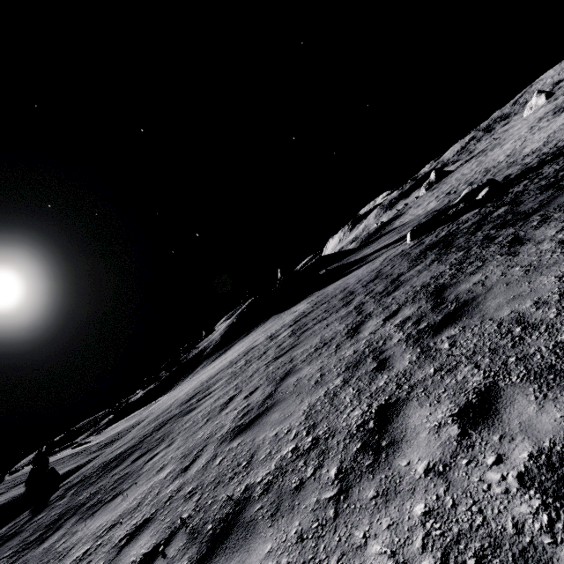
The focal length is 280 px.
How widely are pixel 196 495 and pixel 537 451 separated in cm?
429

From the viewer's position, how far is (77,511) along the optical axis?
6.88m

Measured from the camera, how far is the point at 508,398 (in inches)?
101

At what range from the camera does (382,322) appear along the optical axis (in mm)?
6547

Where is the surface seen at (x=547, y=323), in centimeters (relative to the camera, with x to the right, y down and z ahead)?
(300, 47, 319)

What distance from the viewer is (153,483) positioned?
5.75 m

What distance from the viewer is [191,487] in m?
4.53

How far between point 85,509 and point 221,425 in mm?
3872

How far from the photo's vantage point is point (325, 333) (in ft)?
29.0

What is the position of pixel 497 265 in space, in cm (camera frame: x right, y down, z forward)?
(435, -33, 569)

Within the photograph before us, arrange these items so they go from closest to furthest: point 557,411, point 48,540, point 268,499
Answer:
point 557,411
point 268,499
point 48,540

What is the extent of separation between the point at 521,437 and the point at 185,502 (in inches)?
173

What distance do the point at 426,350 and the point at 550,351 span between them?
61.3 inches

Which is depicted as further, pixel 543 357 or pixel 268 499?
pixel 268 499

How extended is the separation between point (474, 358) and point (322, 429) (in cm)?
214

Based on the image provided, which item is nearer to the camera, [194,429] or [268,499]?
[268,499]

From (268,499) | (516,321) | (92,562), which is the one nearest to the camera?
(268,499)

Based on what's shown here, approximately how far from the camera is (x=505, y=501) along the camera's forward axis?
1.83m

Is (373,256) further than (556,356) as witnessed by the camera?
Yes

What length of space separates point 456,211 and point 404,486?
59.4ft

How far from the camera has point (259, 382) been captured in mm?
8102

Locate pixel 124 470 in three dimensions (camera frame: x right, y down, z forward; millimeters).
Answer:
(-4445, 5317, 7969)

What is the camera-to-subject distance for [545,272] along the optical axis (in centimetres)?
430
